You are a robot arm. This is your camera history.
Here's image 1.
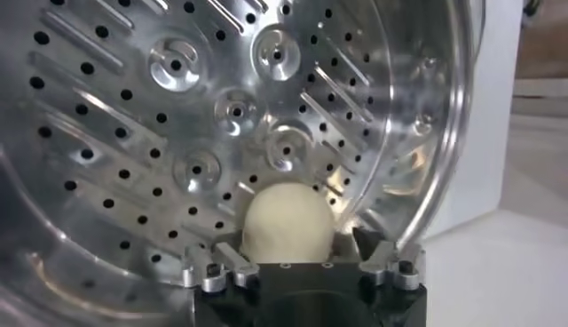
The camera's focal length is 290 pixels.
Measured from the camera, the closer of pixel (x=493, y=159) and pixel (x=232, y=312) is pixel (x=232, y=312).
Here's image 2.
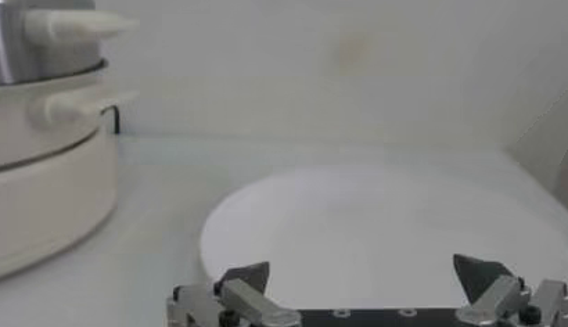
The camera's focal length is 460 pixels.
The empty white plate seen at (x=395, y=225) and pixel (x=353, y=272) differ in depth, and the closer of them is pixel (x=353, y=272).
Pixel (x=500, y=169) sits 23.9 inches from the camera.
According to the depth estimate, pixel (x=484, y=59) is 25.7 inches from the camera.
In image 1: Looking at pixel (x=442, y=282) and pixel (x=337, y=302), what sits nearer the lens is pixel (x=337, y=302).
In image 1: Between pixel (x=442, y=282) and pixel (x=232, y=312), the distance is 17.6 inches.
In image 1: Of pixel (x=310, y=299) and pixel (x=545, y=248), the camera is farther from pixel (x=545, y=248).
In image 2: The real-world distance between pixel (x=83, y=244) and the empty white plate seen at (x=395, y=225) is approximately 11.4 inches.
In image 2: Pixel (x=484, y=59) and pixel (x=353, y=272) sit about 17.5 inches from each other.
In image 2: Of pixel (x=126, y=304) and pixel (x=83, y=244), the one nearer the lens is pixel (x=126, y=304).
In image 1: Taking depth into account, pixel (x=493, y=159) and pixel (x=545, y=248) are 7.1 inches apart.
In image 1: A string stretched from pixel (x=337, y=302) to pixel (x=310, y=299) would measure 0.5 inches.
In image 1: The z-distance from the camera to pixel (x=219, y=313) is 5.1 inches.
